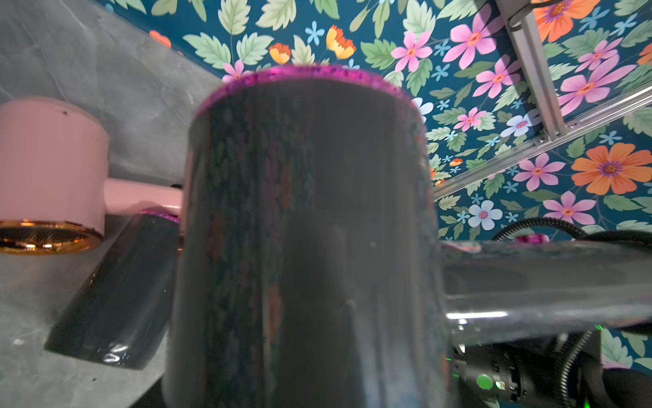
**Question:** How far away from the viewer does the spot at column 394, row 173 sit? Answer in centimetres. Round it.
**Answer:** Approximately 6 cm.

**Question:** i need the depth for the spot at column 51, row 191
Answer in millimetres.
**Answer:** It's roughly 174 mm from the lens.

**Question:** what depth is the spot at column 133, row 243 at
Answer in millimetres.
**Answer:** Its depth is about 194 mm.

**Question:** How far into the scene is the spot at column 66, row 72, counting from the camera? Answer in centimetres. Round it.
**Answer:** It's roughly 27 cm from the lens.

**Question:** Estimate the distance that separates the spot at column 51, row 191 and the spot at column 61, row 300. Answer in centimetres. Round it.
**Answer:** They're about 10 cm apart.

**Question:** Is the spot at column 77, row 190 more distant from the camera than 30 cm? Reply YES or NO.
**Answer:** NO

